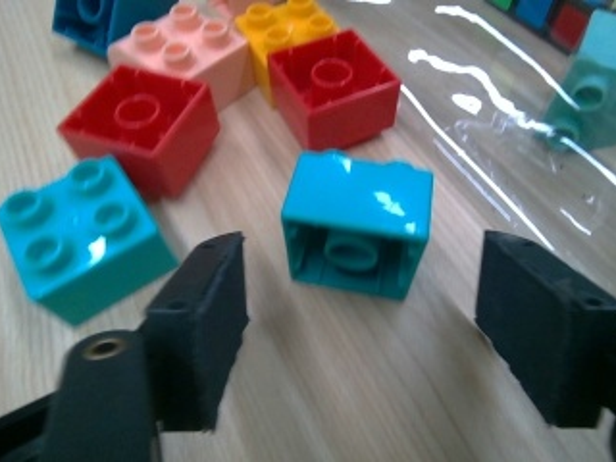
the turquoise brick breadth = 1.3 in
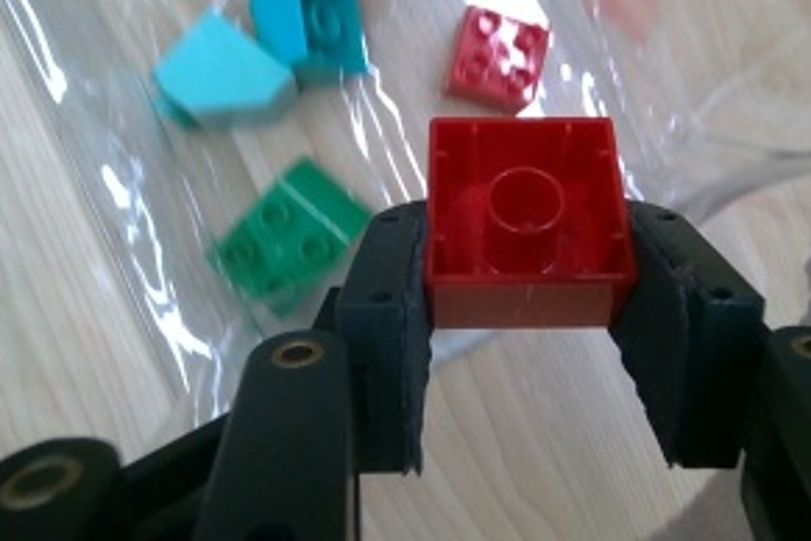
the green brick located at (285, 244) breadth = 1.2 in
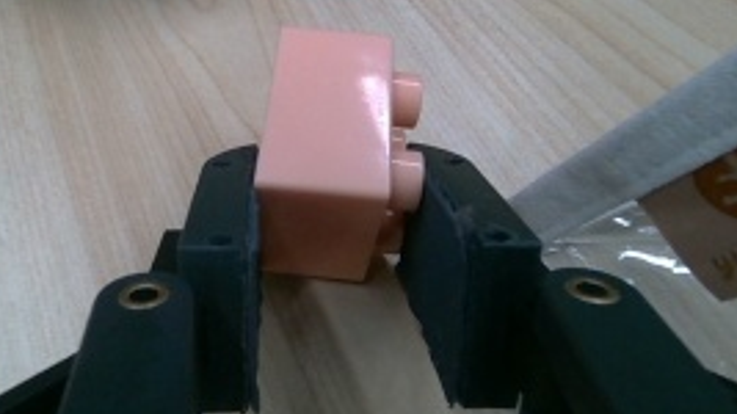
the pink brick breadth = 0.9 in
